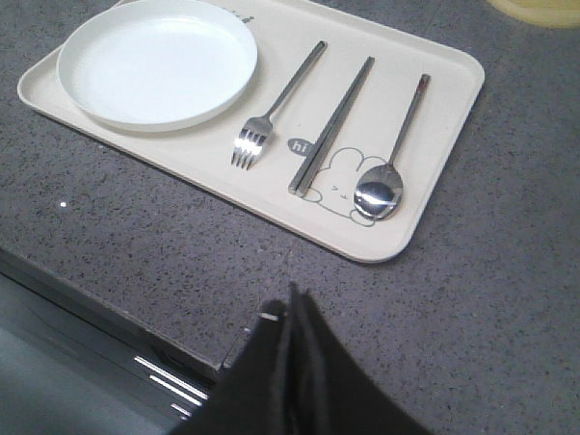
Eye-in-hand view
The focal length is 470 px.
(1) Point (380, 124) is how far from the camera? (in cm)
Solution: 43.0
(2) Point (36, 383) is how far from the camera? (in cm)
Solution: 111.2
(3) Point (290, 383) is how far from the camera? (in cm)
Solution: 9.1
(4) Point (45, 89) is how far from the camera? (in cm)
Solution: 44.0
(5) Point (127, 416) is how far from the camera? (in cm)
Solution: 108.1
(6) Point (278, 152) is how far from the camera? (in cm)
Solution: 40.8
